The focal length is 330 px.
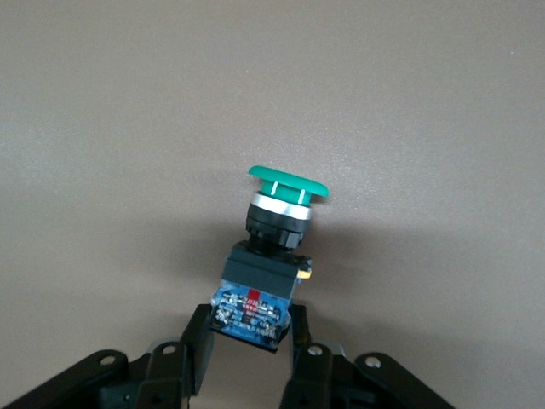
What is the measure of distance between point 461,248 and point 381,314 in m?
0.05

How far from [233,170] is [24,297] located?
0.476 ft

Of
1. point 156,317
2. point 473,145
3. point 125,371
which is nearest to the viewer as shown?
point 125,371

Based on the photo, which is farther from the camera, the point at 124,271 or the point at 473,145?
the point at 124,271

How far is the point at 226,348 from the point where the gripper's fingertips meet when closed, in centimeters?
2.4

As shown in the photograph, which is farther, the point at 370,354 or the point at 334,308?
the point at 334,308

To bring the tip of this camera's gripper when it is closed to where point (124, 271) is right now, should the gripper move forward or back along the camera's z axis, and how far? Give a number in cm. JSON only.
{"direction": "forward", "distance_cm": 1.9}

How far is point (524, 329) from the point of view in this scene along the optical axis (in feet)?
0.51

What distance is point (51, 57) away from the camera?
0.19m

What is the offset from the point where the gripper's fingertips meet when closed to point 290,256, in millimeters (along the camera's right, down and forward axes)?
(18, -36, -11)

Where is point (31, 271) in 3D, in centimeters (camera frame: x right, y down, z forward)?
(-14.2, 3.8, 19.1)

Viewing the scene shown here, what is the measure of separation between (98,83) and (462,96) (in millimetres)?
196

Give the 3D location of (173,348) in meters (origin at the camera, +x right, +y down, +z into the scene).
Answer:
(-0.036, 0.051, 0.117)

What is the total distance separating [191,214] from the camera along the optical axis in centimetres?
17.8

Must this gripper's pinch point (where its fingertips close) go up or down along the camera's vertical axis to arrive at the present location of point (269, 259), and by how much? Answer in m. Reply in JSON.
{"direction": "up", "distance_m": 0.036}

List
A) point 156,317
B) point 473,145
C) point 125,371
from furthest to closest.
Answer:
point 156,317
point 473,145
point 125,371

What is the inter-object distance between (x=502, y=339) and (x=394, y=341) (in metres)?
0.05

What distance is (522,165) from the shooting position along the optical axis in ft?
0.52

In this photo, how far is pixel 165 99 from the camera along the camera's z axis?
7.13 inches

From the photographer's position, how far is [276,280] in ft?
0.47

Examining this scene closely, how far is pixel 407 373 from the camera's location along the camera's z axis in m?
0.10

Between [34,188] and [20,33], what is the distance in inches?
3.64

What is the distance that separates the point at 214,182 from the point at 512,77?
6.17 inches

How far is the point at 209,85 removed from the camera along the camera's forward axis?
0.584ft

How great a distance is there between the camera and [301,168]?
17.1cm

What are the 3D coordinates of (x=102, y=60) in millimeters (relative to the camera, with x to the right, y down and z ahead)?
(-98, -83, 186)

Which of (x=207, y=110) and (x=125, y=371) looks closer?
(x=125, y=371)
